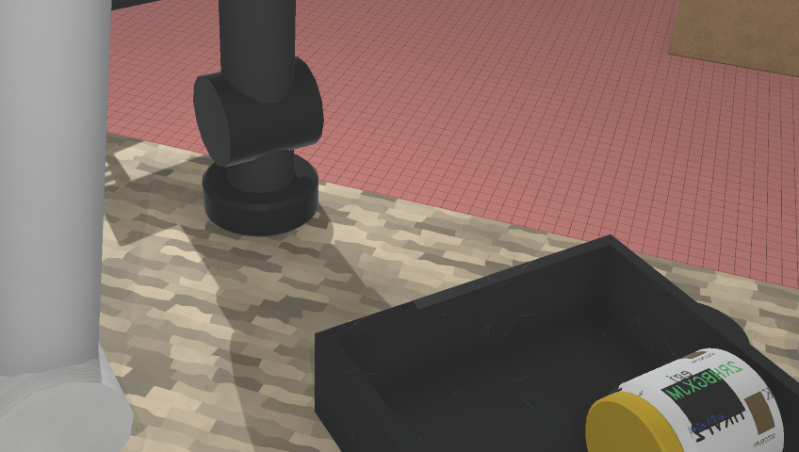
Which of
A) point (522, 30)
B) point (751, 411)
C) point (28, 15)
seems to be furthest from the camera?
point (522, 30)

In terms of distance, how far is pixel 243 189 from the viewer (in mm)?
837

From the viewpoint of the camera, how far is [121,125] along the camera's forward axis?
269.1 cm

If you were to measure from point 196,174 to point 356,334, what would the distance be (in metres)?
0.358

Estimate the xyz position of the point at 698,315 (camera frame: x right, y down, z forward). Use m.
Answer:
(0.212, 0.064, 0.662)

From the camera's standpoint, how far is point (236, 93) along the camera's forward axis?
2.547ft

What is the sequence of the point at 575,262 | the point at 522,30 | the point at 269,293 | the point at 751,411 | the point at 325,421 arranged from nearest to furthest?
the point at 751,411 < the point at 325,421 < the point at 575,262 < the point at 269,293 < the point at 522,30

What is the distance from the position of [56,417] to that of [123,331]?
28.0 cm

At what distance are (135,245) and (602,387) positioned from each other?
41.7 centimetres

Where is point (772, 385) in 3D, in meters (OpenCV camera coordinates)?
(0.247, 0.106, 0.618)

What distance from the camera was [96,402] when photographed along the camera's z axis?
1.514 feet

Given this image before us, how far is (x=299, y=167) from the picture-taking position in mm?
876

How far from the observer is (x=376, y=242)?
2.767 ft

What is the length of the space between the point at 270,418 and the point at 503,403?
0.168 m

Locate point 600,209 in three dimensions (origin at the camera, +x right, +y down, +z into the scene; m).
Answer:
(0.530, -0.043, 2.459)

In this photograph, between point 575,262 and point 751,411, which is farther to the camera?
point 575,262

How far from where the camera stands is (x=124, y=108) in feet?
9.106

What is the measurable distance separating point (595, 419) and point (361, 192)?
0.382 m

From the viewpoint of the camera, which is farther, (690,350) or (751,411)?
(690,350)

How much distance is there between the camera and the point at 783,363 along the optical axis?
0.738 m

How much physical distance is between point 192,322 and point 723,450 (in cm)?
40.6

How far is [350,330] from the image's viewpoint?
630 millimetres

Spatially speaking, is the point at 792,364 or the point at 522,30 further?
the point at 522,30
